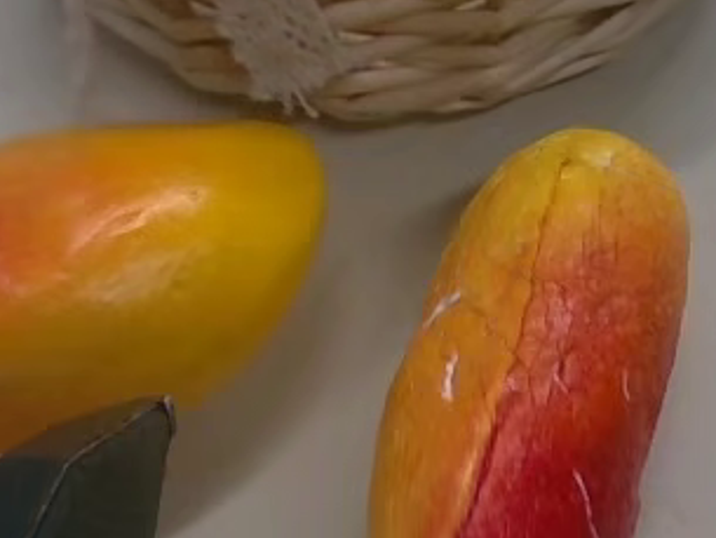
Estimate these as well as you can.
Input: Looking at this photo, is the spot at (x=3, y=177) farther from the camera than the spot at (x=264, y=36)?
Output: no
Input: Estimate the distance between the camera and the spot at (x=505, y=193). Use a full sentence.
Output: The spot at (x=505, y=193) lies at roughly 16.1 cm from the camera.
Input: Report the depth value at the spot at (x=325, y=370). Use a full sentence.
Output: The range from the camera to the spot at (x=325, y=370) is 19.2 cm.
